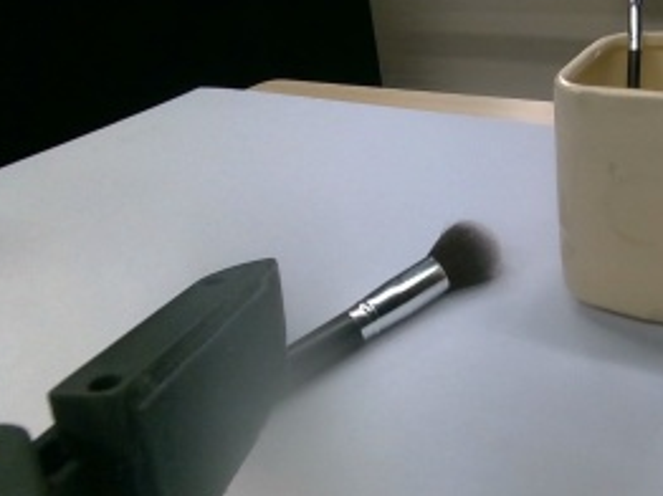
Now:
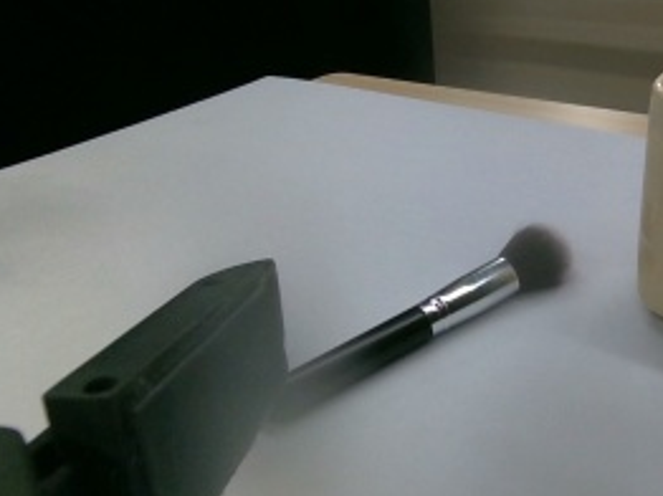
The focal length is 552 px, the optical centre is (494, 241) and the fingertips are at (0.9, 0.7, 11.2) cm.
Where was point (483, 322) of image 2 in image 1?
[415, 323]
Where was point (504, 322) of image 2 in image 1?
[436, 321]
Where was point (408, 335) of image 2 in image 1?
[341, 341]
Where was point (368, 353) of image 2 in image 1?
[300, 361]
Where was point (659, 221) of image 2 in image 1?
[573, 211]
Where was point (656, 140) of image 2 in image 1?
[562, 133]
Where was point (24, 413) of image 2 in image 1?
out of view
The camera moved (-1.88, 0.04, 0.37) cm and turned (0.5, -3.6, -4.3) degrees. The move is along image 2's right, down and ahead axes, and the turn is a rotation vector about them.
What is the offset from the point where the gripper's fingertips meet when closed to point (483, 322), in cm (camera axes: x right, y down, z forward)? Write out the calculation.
In image 1: (415, 323)
Lens distortion: small
Corrected for the turn = (415, 323) rotated by (-0.5, 3.6, 4.3) degrees = (444, 322)
Shift in x = 444 - 483 = -39 px
Pixels from centre = 444 - 494 = -50 px
Depth = (focal length * move right - pixels from centre * move ahead) / shift = (552 * (-1.88) - (-50) * 0.37) / (-39) = (-1037.76 - (-18.5)) / (-39) = -1019.26 / (-39) = 26.1 cm
Right of the camera = (x - centre x) * depth / focal length = (483 - 494) * 26.1 / 552 = -0.5 cm
Down from the camera = (y - centre y) * depth / focal length = (322 - 241) * 26.1 / 552 = 3.8 cm
Offset = (right, down, depth) - fingertips = (-0.5, 3.8, 26.1) - (0.9, 0.7, 11.2) = (-1.4, 3.1, 14.9) cm
Between the fingers? no
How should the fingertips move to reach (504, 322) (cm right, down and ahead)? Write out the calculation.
In image 1: (436, 321)
Lens distortion: small
Corrected for the turn = (436, 321) rotated by (-0.5, 3.6, 4.3) degrees = (465, 322)
Shift in x = 465 - 504 = -39 px
Pixels from centre = 465 - 494 = -29 px
Depth = (focal length * move right - pixels from centre * move ahead) / shift = (552 * (-1.88) - (-29) * 0.37) / (-39) = (-1037.76 - (-10.73)) / (-39) = -1027.03 / (-39) = 26.3 cm
Right of the camera = (x - centre x) * depth / focal length = (504 - 494) * 26.3 / 552 = 0.5 cm
Down from the camera = (y - centre y) * depth / focal length = (322 - 241) * 26.3 / 552 = 3.9 cm
Offset = (right, down, depth) - fingertips = (0.5, 3.9, 26.3) - (0.9, 0.7, 11.2) = (-0.4, 3.2, 15.1) cm
Between the fingers? no
